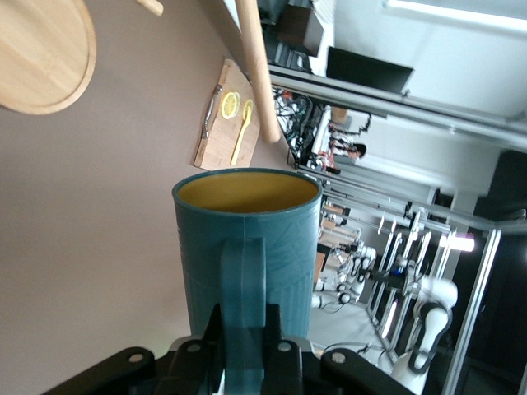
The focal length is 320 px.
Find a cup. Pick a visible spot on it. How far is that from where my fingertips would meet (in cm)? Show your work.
Where the fingertips would meet: at (246, 321), depth: about 16.4 cm
Cup: at (248, 221), depth: about 14.0 cm
Ahead = object depth - fingertip depth = 14.0 - 16.4 = -2.4 cm
Right of the fingertips: about 0.3 cm
Down from the fingertips: about -5.3 cm
Distance = sqrt(ahead^2 + right^2 + down^2) = sqrt((-2.4)^2 + 0.3^2 + (-5.3)^2) = 5.8 cm
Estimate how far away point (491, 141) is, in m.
0.695
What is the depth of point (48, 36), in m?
0.305
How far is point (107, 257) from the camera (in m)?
0.501
